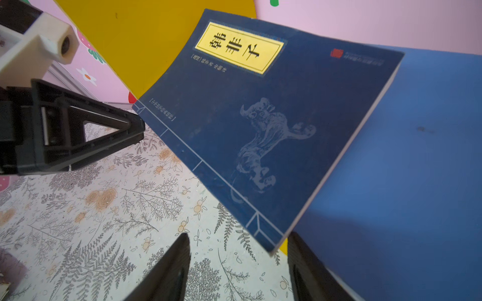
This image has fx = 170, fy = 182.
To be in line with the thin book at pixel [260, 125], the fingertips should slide 0.016 m right.
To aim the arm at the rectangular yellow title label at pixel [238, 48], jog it 0.002 m right and 0.093 m up.
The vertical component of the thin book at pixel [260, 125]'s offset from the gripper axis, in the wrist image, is 0.049 m up.
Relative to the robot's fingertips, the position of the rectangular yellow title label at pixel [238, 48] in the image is higher.
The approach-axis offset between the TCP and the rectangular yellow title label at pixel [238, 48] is 0.107 m.
